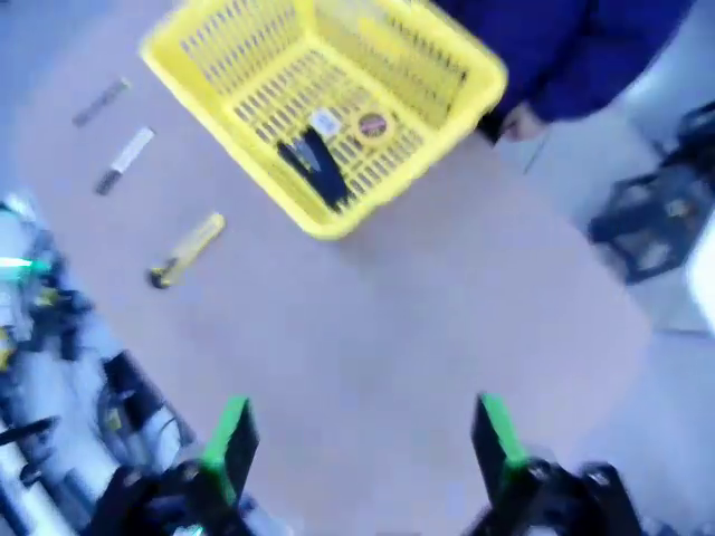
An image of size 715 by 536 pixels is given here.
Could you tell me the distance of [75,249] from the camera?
0.560m

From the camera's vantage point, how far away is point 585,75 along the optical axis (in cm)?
49.9

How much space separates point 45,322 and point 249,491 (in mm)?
576

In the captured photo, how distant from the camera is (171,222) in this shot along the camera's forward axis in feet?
1.817

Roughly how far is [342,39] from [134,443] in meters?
0.769

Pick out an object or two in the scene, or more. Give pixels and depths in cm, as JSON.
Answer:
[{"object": "stapler", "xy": [318, 168], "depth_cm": 51.8}]

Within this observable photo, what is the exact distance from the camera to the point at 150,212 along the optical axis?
557 mm

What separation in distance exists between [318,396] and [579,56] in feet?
2.055

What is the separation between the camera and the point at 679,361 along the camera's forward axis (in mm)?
1367

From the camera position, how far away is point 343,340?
528mm

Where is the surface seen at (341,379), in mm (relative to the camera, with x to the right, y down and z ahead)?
(-22, 134, 523)

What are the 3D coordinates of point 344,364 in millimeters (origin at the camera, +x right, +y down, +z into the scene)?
(-18, 115, 525)

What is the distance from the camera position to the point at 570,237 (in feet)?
1.719

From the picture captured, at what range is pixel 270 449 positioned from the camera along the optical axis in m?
0.518

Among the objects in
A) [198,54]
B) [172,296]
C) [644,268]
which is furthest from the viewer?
[644,268]

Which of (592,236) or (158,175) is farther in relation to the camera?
(592,236)

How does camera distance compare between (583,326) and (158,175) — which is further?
(158,175)

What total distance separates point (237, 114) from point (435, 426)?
0.529 meters
